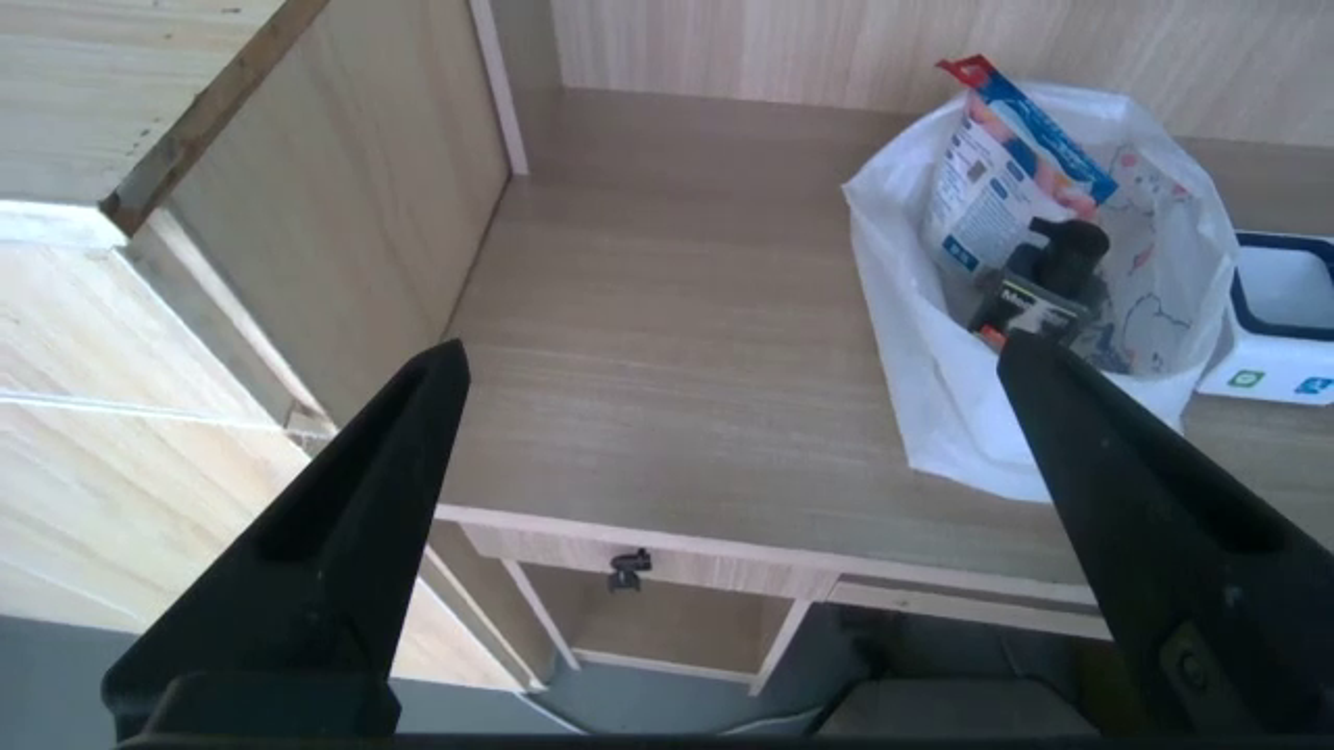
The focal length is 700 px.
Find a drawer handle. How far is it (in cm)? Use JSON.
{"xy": [628, 563], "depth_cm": 48.5}
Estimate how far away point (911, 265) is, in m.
0.46
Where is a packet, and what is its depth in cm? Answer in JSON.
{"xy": [1016, 173], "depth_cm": 48.5}
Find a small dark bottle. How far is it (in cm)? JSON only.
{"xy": [1034, 294], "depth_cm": 43.5}
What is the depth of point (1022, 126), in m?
0.47
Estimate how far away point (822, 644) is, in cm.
107.3
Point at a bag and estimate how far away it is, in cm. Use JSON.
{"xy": [1147, 340], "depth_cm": 44.5}
